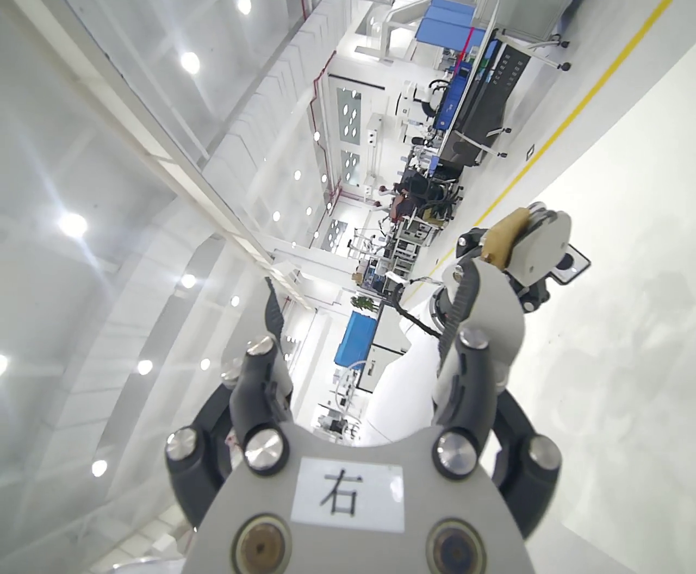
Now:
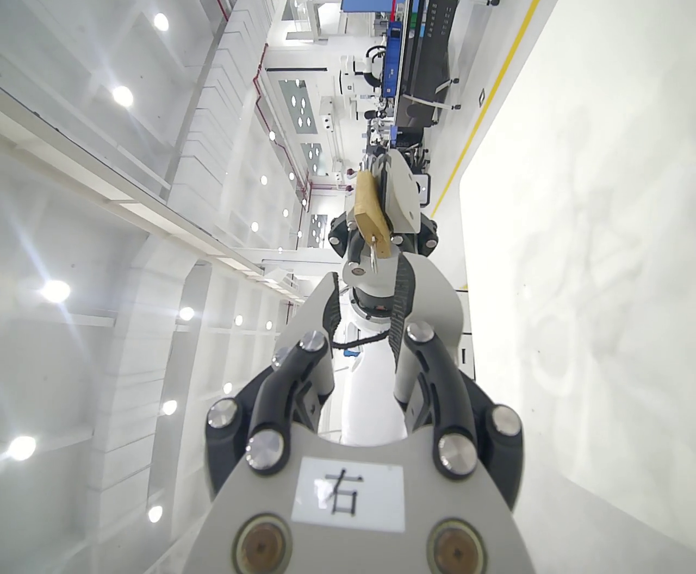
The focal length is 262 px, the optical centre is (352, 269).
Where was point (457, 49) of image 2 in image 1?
[516, 102]
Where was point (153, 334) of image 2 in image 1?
[151, 292]
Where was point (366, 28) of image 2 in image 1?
[431, 60]
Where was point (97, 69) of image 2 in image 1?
[173, 31]
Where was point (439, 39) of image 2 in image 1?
[503, 88]
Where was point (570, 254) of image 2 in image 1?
[614, 317]
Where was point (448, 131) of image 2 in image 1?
[488, 176]
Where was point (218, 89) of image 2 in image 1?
[280, 81]
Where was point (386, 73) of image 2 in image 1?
[444, 107]
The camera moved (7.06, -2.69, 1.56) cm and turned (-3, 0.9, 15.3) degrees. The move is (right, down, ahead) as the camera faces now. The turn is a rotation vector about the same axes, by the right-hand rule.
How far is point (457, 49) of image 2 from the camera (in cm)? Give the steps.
In image 1: (516, 102)
Lens distortion: too large to triangulate
Estimated depth ≈ 294.7 cm
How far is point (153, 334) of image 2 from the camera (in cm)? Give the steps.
In image 1: (151, 292)
Lens distortion: too large to triangulate
Estimated depth ≈ 317.5 cm
